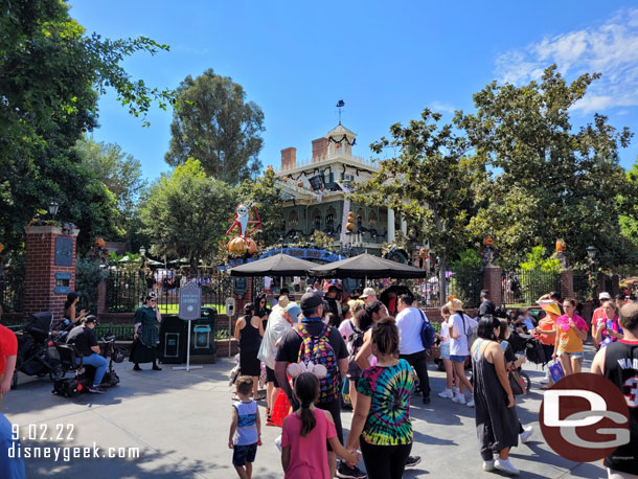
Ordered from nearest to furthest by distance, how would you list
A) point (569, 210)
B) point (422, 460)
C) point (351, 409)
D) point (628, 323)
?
point (628, 323) → point (422, 460) → point (351, 409) → point (569, 210)

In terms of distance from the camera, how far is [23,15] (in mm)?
7281

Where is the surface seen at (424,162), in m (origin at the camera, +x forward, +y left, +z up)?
(16.03, -3.81, 2.78)

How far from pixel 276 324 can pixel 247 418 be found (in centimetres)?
214

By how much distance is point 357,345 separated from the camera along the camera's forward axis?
19.4ft

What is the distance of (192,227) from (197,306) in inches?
859

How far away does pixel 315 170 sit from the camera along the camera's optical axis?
44312 mm

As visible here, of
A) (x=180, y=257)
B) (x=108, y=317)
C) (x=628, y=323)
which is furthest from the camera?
(x=180, y=257)

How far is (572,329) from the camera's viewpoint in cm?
702

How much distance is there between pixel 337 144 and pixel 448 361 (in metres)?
39.1

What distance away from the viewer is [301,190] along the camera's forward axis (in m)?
40.4

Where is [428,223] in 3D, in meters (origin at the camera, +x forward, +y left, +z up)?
(16.80, -4.15, 0.62)

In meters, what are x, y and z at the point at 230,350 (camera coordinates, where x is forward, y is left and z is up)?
(11.81, 2.36, -2.97)

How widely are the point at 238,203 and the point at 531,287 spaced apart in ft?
66.3

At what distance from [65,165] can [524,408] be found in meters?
17.1

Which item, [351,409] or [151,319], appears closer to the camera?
[351,409]

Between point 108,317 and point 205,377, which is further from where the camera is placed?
point 108,317

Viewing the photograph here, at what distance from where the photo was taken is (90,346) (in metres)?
7.43

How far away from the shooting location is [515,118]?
2044cm

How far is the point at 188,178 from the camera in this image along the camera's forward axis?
101ft

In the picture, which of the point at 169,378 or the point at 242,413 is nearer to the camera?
the point at 242,413

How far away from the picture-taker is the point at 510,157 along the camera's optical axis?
21.1 m

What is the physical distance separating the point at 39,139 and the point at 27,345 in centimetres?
450
